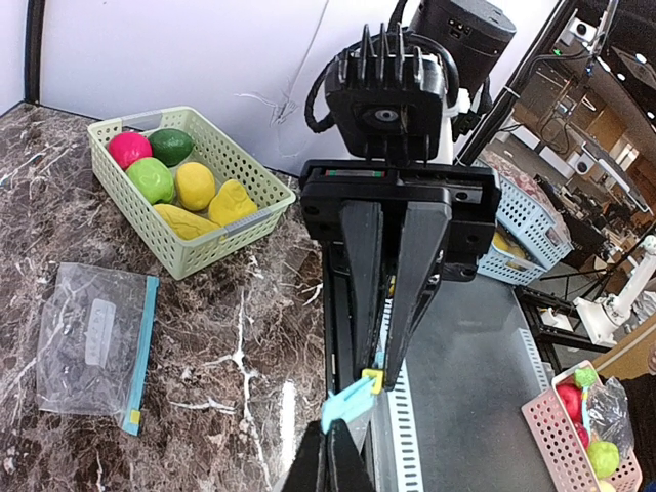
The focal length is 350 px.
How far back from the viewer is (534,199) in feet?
2.080

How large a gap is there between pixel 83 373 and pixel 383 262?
33.1cm

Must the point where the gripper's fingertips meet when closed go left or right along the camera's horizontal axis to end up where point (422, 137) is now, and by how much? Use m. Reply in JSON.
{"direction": "right", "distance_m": 0.034}

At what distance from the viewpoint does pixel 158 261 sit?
0.437m

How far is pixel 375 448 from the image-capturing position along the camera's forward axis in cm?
37.3

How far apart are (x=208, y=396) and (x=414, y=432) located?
265mm

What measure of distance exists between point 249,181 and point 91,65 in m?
0.473

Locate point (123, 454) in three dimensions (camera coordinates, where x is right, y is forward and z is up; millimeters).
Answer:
(-189, 263, -200)

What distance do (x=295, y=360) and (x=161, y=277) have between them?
0.202 m

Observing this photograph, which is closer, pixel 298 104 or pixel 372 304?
pixel 372 304

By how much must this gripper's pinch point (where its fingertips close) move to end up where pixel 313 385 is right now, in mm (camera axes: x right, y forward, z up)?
(-10, 314, -114)

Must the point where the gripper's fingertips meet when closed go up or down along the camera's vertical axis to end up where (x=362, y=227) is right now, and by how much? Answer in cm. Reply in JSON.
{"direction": "up", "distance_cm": 6.3}

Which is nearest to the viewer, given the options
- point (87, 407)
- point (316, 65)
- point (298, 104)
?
point (87, 407)

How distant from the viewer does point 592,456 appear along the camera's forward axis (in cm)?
38.0

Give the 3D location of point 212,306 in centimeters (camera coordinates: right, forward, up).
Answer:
(-13.4, 42.7, -7.5)

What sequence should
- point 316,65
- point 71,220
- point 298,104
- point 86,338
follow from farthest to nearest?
point 298,104 → point 316,65 → point 71,220 → point 86,338

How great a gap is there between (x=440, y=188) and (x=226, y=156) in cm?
48.4

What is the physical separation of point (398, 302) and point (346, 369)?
1.086ft

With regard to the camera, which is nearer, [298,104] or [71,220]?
[71,220]

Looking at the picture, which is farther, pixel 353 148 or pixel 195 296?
pixel 195 296

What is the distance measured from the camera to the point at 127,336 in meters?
0.346

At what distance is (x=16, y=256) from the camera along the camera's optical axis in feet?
1.109

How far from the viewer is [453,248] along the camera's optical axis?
16.9 cm

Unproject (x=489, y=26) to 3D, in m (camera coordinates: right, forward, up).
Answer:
(0.087, 0.140, 0.113)

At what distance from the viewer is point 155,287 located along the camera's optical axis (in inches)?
16.00

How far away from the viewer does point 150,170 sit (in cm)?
44.1

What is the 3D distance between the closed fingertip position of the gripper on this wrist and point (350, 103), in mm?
99
